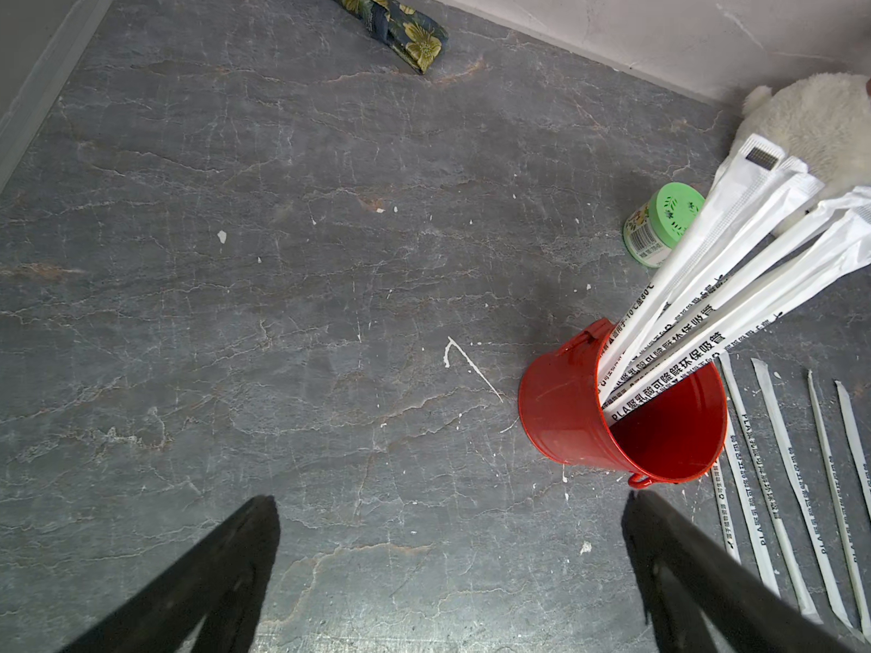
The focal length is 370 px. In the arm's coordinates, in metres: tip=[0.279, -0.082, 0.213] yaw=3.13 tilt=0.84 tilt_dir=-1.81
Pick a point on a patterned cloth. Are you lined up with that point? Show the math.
Patterned cloth: pixel (397, 25)
Spot straight below the gripper: (389, 474)
Error right in the image: about -0.016 m (measured parallel to the ground, though from here the point appears right of the landing spot)
Error up in the image: about 0.388 m
Image right, in the arm's axes = (cos(yaw), sin(yaw)) = (cos(3.13), sin(3.13)) = (-1.000, 0.012)
Image up, in the arm's axes = (-sin(yaw), cos(yaw)) = (-0.012, -1.000)
Move = error right * image right + error up * image up = -0.016 * (-1.000, 0.012) + 0.388 * (-0.012, -1.000) = (0.011, -0.388) m
New position = tip + move = (0.279, -0.082) + (0.011, -0.388) = (0.290, -0.470) m
Distance to move = sqrt(0.011^2 + (-0.388)^2) = 0.388 m
Lined up (within 0.02 m)? 0.388 >= 0.02, so no
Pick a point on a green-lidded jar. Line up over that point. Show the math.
Green-lidded jar: pixel (655, 227)
Spot straight below the gripper: (389, 474)
Error right in the image: about 0.238 m
Error up in the image: about 0.205 m
Image right, in the arm's axes = (cos(yaw), sin(yaw)) = (cos(3.13), sin(3.13)) = (-1.000, 0.012)
Image up, in the arm's axes = (-sin(yaw), cos(yaw)) = (-0.012, -1.000)
Move = error right * image right + error up * image up = 0.238 * (-1.000, 0.012) + 0.205 * (-0.012, -1.000) = (-0.240, -0.202) m
New position = tip + move = (0.279, -0.082) + (-0.240, -0.202) = (0.039, -0.284) m
Distance to move = sqrt((-0.240)^2 + (-0.202)^2) = 0.314 m
Already lined up (within 0.02 m)? 0.314 >= 0.02, so no
